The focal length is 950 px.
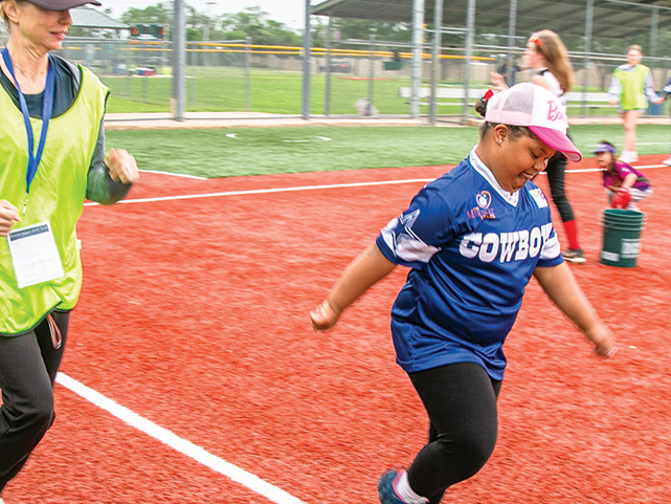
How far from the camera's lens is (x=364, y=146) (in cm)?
1936

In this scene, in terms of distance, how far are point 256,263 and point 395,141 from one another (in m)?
12.3

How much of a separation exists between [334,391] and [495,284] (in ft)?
7.87

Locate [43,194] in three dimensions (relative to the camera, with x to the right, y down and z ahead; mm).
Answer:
(-1008, -197, 3354)

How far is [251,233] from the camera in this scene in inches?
392

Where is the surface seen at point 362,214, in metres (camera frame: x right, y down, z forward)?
(0.33, -0.45, 11.45)

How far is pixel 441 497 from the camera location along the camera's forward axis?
372 centimetres

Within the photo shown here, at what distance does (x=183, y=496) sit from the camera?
13.8ft

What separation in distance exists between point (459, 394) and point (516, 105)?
3.36 ft

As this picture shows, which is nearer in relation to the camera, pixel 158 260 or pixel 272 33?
pixel 158 260

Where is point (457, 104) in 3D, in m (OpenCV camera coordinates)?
(3.36, -4.04, 25.92)

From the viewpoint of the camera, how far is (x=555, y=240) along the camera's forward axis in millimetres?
3532

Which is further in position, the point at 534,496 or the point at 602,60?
the point at 602,60

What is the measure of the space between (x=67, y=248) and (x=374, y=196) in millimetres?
9495

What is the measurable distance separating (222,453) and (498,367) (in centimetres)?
174

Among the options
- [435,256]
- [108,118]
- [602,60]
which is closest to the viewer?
[435,256]

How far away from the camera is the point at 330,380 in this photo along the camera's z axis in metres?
5.75

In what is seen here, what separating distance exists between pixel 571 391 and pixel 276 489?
2.24 metres

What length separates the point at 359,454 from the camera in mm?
4698

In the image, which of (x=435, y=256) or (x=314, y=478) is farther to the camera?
(x=314, y=478)

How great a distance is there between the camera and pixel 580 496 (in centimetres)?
432

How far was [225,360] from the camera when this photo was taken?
237 inches

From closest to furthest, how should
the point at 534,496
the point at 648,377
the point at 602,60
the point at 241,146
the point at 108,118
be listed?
the point at 534,496 < the point at 648,377 < the point at 241,146 < the point at 108,118 < the point at 602,60
